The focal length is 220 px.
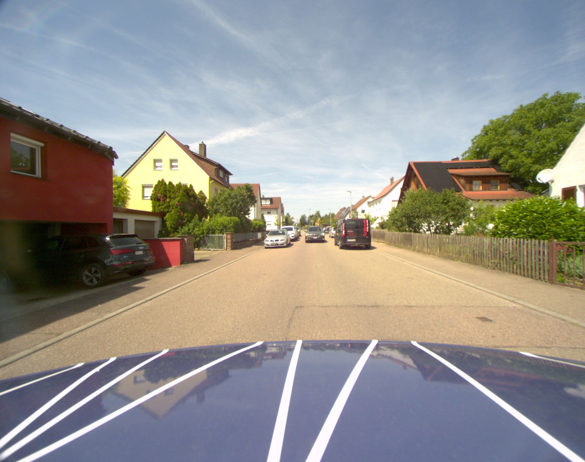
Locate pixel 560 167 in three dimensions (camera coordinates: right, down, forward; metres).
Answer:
(14.50, -3.44, 11.51)

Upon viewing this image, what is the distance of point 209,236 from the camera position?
15.8 m

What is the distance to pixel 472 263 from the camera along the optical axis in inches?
297

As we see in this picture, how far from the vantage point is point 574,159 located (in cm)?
1087

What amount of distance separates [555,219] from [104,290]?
521 inches

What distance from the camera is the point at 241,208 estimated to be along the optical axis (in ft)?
61.9

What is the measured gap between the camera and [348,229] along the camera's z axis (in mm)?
13694

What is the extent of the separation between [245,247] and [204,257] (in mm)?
5373

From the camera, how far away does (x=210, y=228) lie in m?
15.4

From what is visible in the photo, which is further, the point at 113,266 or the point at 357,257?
the point at 357,257

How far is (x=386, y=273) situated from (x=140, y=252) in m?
8.29

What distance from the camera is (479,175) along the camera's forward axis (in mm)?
22881

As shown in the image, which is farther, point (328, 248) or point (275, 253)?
point (328, 248)

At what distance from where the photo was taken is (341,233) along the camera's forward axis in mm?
14060

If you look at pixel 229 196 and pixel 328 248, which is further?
pixel 229 196

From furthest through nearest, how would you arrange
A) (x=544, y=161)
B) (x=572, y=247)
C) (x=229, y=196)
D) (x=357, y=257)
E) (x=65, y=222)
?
(x=544, y=161) > (x=229, y=196) > (x=357, y=257) > (x=65, y=222) > (x=572, y=247)

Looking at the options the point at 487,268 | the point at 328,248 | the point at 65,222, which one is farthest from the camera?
the point at 328,248

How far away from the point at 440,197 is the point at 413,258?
608 centimetres

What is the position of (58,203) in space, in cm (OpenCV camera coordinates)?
(-784, -94, 776)

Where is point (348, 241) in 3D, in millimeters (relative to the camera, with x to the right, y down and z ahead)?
(3466, 615, 13541)

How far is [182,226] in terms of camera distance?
1591 centimetres

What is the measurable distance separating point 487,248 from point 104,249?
1180cm

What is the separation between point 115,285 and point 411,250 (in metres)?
13.4
